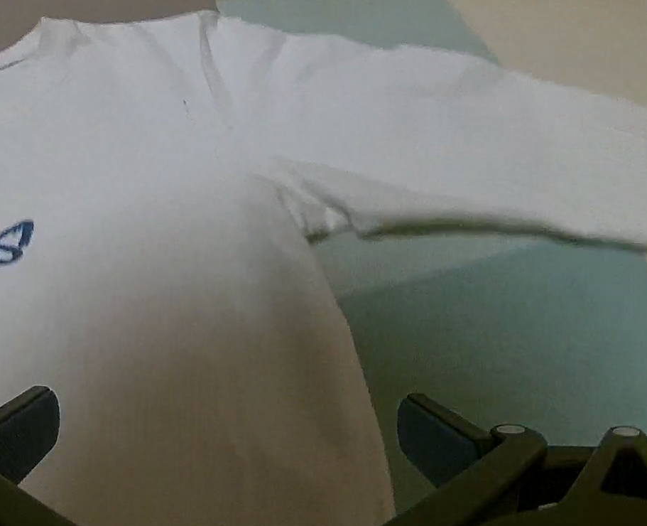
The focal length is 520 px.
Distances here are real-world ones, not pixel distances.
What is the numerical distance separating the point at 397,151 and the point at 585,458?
19.1 centimetres

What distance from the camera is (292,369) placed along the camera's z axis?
192 millimetres

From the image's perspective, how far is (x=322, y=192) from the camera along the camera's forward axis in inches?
9.20

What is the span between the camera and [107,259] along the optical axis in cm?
21.0

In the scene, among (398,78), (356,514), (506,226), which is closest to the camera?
(356,514)

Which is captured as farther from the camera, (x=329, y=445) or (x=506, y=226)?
(x=506, y=226)

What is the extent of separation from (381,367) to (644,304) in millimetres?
139

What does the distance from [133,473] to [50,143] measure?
0.174 meters

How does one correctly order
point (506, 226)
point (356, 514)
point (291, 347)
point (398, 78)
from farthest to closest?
1. point (398, 78)
2. point (506, 226)
3. point (291, 347)
4. point (356, 514)

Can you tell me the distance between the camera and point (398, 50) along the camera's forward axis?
298mm

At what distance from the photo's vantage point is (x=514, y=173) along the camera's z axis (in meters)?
0.252

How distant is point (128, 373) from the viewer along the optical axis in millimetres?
185

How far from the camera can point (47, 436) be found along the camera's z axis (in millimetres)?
108

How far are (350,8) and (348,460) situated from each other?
282 mm

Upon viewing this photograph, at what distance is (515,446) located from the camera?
87 millimetres

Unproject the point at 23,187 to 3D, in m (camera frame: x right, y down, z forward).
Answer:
(-0.145, -0.038, 0.227)

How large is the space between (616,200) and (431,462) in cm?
20.5

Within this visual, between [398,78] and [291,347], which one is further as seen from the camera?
[398,78]

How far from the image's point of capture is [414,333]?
0.206m

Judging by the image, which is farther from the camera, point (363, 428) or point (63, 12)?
point (63, 12)

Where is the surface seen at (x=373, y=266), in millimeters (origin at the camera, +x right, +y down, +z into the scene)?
(21, 1, 221)

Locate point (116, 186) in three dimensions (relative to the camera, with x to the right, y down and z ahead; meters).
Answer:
(-0.095, -0.036, 0.230)

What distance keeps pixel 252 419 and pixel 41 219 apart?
134 mm
